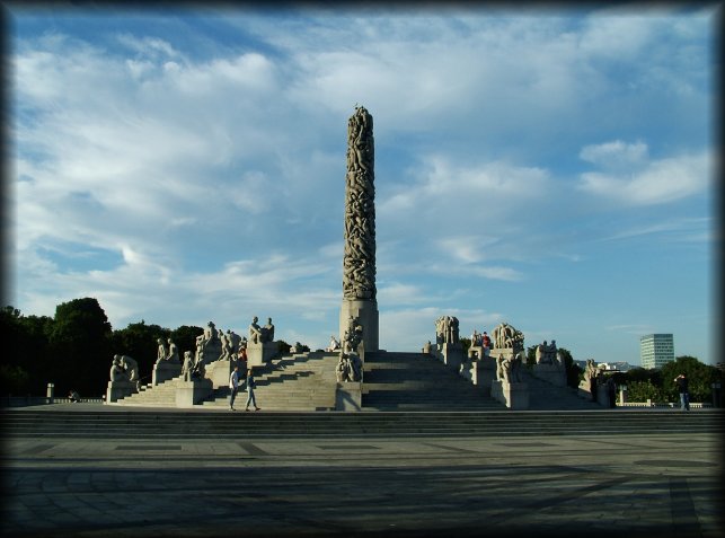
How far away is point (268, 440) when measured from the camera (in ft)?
63.0

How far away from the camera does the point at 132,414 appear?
70.3 feet

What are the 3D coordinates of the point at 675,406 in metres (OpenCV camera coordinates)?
(16.09, 7.06, 35.94)

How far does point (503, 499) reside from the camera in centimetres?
986

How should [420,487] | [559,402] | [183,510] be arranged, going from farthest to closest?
[559,402], [420,487], [183,510]

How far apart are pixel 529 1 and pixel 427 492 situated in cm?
830

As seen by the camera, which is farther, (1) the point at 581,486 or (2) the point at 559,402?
(2) the point at 559,402

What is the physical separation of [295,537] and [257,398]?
879 inches

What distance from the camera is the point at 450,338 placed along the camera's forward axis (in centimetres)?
3784

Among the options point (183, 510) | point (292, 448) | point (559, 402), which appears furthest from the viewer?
point (559, 402)

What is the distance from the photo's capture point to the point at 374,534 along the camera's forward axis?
7.43 metres

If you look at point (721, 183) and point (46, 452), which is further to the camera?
point (46, 452)

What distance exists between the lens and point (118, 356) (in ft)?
123

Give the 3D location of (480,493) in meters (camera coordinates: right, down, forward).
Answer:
(1.75, 3.31, 10.34)

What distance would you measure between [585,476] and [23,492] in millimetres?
9080

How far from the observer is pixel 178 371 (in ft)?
121

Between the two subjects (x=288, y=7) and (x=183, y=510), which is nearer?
(x=288, y=7)

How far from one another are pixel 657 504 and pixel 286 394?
69.6 feet

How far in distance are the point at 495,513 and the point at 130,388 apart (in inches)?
1198

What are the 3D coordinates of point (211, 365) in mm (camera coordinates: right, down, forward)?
(-7317, 4696, 33906)

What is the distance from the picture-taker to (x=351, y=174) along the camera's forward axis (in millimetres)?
40000

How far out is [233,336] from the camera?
33.0m

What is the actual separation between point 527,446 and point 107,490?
38.2 feet
